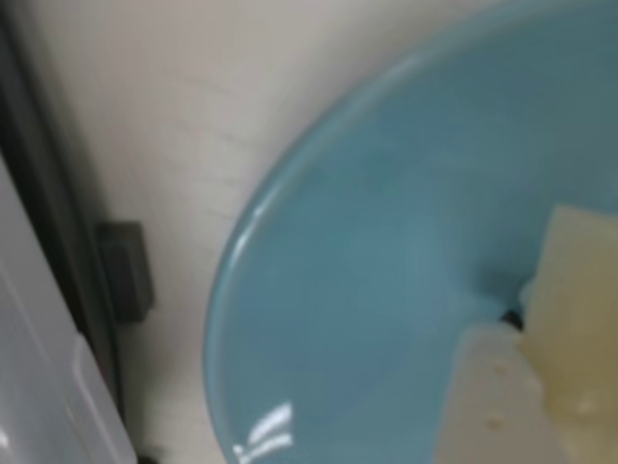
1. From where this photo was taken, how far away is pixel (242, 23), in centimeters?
16.1 cm
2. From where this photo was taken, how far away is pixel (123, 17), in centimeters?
15.9 cm
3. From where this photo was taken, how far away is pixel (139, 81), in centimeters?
16.7 cm
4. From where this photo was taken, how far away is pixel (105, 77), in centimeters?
16.6 cm
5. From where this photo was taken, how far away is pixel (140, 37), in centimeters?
16.2 cm
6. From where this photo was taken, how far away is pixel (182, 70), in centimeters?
16.6 cm
